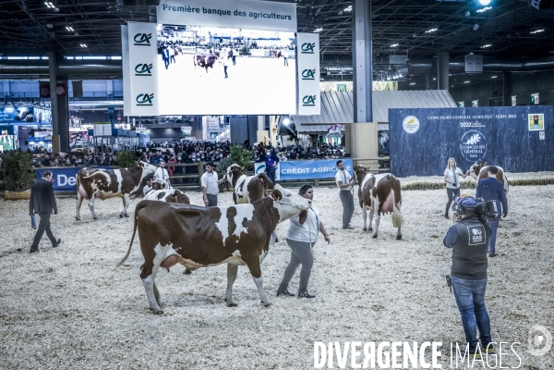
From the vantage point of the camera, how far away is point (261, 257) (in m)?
7.02

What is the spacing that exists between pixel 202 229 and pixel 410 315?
106 inches

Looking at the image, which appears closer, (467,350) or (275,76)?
(467,350)

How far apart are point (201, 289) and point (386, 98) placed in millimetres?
31425

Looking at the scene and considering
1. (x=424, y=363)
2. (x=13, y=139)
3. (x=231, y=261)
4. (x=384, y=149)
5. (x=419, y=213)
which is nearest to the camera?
(x=424, y=363)

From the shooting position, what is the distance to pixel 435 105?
3650 cm

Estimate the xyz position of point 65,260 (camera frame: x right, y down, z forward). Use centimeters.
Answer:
(-395, 140, 1016)

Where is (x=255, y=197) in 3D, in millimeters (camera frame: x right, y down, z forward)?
(-461, 265, 11578)

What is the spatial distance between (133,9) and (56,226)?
35.9 feet

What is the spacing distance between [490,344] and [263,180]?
697 cm

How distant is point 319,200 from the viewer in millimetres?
18062

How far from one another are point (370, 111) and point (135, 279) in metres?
16.9

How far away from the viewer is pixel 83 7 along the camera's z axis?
26.7 m

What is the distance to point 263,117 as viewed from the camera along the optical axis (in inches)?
1645

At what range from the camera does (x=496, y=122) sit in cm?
2406

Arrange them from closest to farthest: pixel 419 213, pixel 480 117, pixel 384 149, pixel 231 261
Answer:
pixel 231 261 → pixel 419 213 → pixel 480 117 → pixel 384 149

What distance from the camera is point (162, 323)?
634 centimetres

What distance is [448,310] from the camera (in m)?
6.66

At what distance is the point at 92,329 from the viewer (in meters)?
6.21

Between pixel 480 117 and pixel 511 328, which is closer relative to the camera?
pixel 511 328

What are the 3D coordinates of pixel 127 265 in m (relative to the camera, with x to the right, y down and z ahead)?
(-2.63, 1.41, 9.59)

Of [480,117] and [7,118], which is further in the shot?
[7,118]

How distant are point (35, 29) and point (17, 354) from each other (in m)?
28.5
